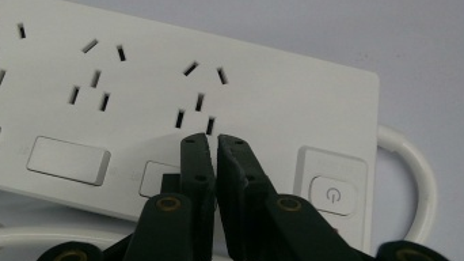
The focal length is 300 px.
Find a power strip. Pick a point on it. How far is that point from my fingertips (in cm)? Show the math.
Where the fingertips would meet: at (216, 177), depth ≈ 11.4 cm
Power strip: at (60, 90), depth ≈ 12.0 cm
Ahead = object depth − fingertip depth = 12.0 − 11.4 = 0.6 cm
Right of the fingertips ≈ -6.3 cm
Down from the fingertips ≈ -3.5 cm
Total distance = √(ahead² + right² + down²) = √(0.6² + (-6.3)² + (-3.5)²) = 7.2 cm
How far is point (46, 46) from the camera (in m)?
0.124
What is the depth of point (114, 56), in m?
0.125
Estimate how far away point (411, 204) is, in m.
0.142
